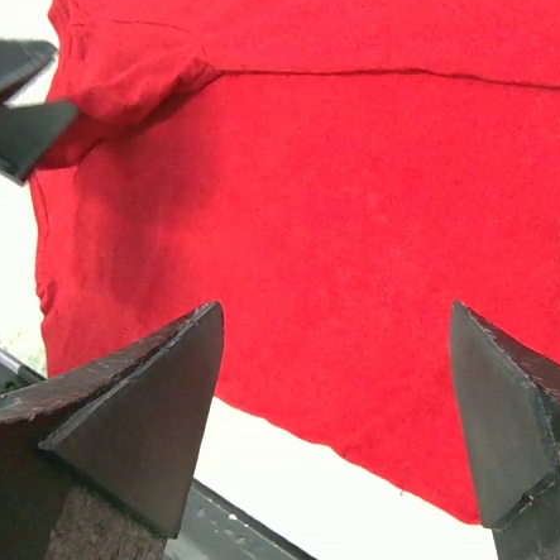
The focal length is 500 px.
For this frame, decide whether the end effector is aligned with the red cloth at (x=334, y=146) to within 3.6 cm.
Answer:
Nope
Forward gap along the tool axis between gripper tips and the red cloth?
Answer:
Around 19.3 cm forward.
